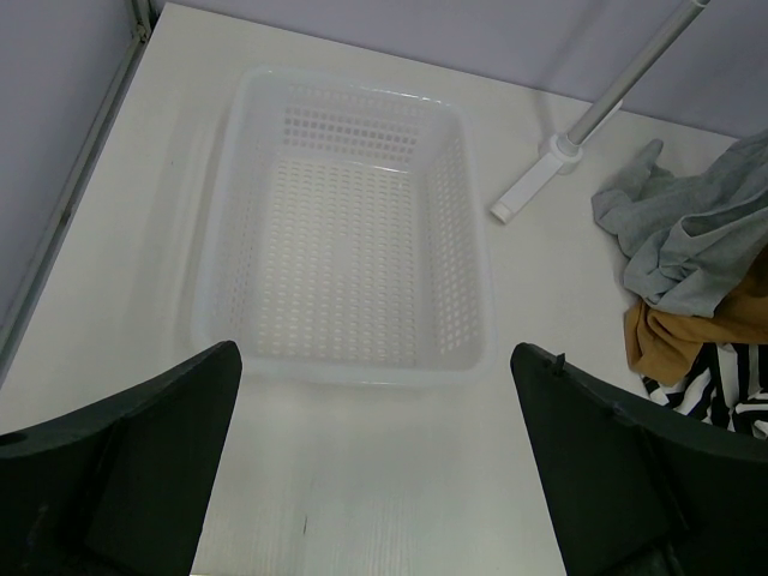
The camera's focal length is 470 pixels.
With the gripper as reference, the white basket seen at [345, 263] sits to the left.
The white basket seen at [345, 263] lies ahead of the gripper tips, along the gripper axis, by 29.5 centimetres.
